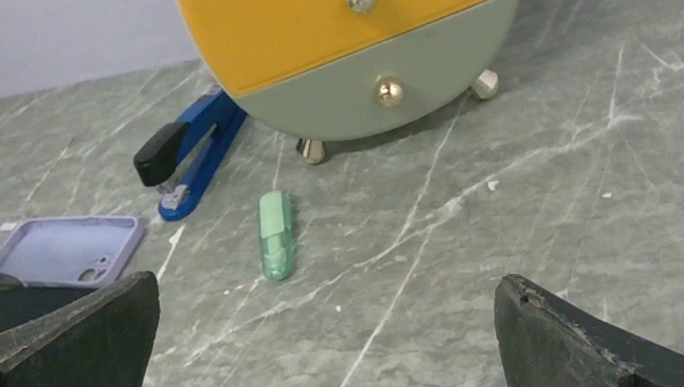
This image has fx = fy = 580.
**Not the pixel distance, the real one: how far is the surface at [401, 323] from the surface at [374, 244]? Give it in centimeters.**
7.1 centimeters

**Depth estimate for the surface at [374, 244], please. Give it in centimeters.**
41.2 centimeters

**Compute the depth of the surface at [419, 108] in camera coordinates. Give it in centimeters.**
45.2 centimeters

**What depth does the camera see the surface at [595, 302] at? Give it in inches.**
12.9 inches

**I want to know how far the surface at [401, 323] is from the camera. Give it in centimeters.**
35.9 centimeters

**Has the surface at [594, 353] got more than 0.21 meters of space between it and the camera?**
No

